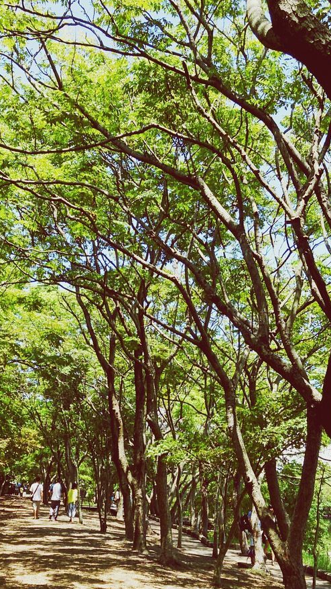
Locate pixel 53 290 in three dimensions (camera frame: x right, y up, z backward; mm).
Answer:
(-3211, 95, -16665)

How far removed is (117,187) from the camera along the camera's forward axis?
11.0 metres

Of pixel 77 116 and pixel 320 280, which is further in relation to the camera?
pixel 77 116

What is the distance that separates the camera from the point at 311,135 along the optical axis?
965cm

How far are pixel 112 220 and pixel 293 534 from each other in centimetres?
620

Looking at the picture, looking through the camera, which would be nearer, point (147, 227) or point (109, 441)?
point (147, 227)

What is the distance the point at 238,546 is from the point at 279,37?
30939mm

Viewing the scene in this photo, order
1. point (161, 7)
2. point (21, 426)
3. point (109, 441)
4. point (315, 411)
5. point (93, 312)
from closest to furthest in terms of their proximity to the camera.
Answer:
point (315, 411)
point (161, 7)
point (93, 312)
point (109, 441)
point (21, 426)

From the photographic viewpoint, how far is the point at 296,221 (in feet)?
18.5

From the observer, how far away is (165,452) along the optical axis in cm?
1234

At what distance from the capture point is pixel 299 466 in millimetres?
17503

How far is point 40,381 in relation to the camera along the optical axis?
28.1m

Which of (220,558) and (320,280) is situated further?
(220,558)

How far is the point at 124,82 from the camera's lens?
373 inches

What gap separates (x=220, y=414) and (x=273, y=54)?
8.39 m

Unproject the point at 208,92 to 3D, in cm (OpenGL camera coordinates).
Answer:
(64, 298, -895)

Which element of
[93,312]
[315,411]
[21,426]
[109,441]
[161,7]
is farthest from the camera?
[21,426]

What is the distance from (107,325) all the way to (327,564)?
14.7 metres

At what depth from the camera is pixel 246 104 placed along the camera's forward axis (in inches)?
244

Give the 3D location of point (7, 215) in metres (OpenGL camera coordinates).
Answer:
(-3.25, 1.62, -12.02)

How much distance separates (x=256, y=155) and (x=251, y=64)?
2.64 m

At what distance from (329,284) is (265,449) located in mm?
4262

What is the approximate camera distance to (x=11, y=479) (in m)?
73.1
